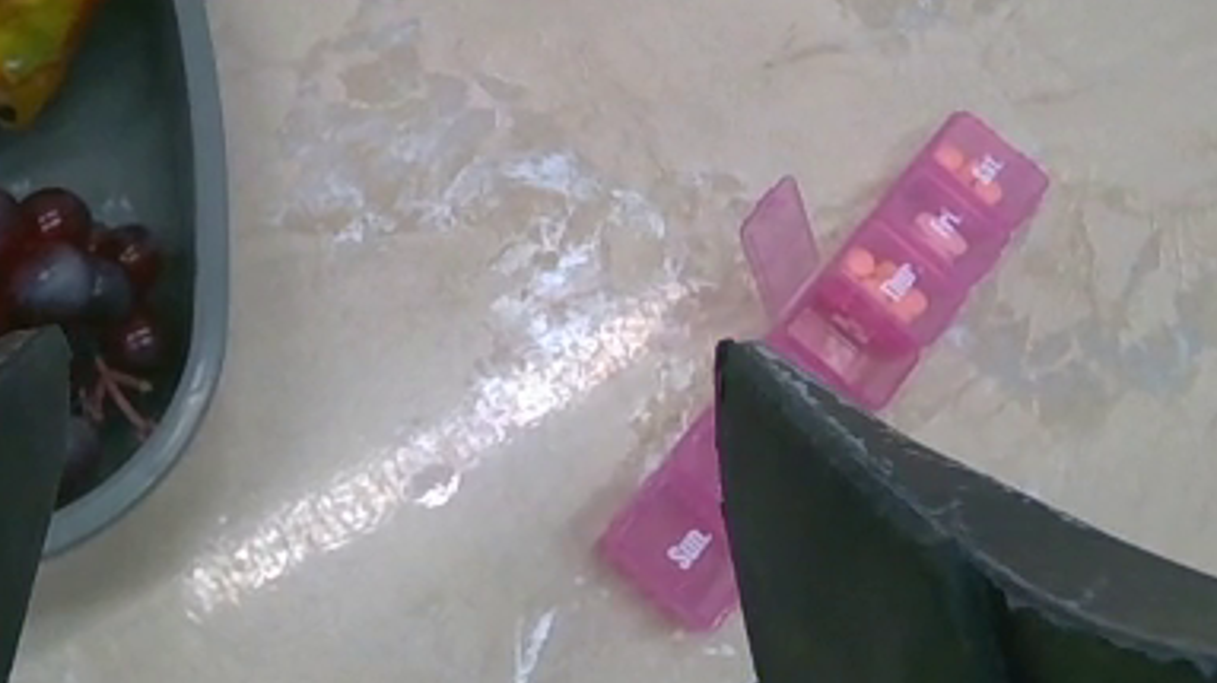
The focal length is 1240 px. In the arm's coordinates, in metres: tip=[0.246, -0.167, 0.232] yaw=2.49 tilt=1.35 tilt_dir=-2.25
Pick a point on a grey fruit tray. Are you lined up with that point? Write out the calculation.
Grey fruit tray: pixel (128, 138)
Going straight down, the gripper lands at: (328, 645)
Gap right in the image ~ -0.071 m
Gap up in the image ~ 0.149 m
Image right, in the arm's axes = (cos(yaw), sin(yaw)) = (cos(2.49), sin(2.49)) = (-0.795, 0.606)
Image up, in the arm's axes = (-sin(yaw), cos(yaw)) = (-0.606, -0.795)
Move = gap right * image right + gap up * image up = -0.071 * (-0.795, 0.606) + 0.149 * (-0.606, -0.795) = (-0.034, -0.161) m
Target = tip + move = (0.246, -0.167) + (-0.034, -0.161) = (0.212, -0.328) m
Length of the move = sqrt((-0.034)**2 + (-0.161)**2) = 0.165 m
Lined up (within 0.02 m)? 0.165 >= 0.02, so no
